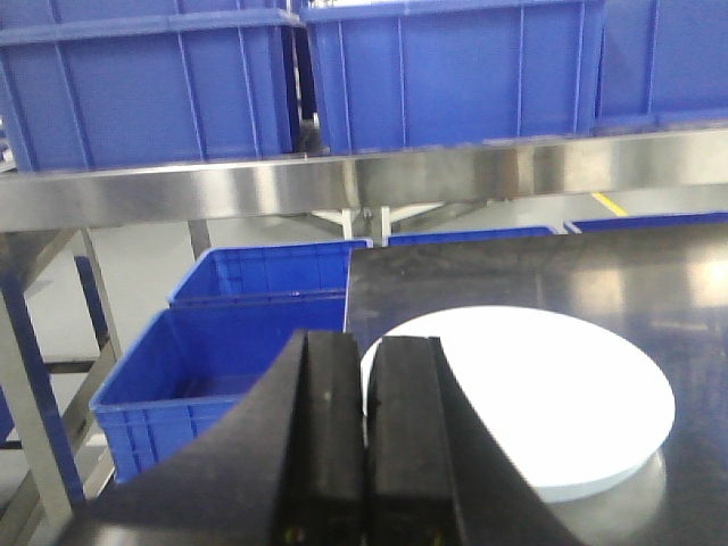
Which is closest to the camera between the table at (x=478, y=273) and the spot at pixel (x=472, y=511)? Don't guess: give not visible if it isn't shown.
Answer: spot at pixel (x=472, y=511)
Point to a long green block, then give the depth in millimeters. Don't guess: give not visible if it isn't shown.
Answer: not visible
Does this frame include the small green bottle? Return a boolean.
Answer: False
Determine whether the spot at pixel (x=59, y=41) is positioned at a distance of less than 280 mm from the camera. Return a boolean.
Answer: False
I want to know how far the spot at pixel (x=170, y=18) is from the camera. (Unit: millimeters) Digits only.
Answer: 598
